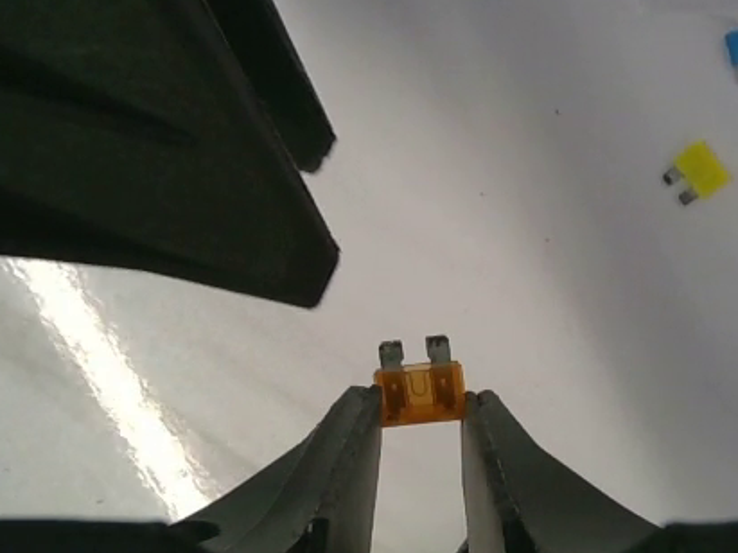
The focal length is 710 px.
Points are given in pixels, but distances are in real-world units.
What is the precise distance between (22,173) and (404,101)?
183 mm

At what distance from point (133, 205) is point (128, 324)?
17.9 cm

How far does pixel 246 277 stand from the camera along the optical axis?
0.115 metres

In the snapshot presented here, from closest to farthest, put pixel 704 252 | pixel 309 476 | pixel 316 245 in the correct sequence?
pixel 309 476 → pixel 316 245 → pixel 704 252

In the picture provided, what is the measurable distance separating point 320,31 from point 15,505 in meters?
0.214

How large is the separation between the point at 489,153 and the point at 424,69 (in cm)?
3.9

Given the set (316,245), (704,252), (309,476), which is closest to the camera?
(309,476)

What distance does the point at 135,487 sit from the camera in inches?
10.73

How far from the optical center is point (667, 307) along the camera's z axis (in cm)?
25.6

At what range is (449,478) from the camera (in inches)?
10.32

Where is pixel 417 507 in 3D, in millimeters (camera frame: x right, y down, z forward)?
(19, 88, 263)

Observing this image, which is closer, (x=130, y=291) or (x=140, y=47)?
(x=140, y=47)

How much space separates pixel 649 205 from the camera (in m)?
0.258

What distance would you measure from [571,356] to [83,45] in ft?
0.681

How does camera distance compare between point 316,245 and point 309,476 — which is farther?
point 316,245

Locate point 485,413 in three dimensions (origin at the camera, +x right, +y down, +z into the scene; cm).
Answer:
(2.0, 2.4, 12.1)

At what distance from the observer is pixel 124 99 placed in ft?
0.327

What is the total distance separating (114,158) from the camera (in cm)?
10.3

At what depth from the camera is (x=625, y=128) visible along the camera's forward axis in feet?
0.849

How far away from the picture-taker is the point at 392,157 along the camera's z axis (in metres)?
0.266

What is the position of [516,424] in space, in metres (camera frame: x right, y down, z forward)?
(0.025, 0.025, 0.116)

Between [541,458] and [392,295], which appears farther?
[392,295]
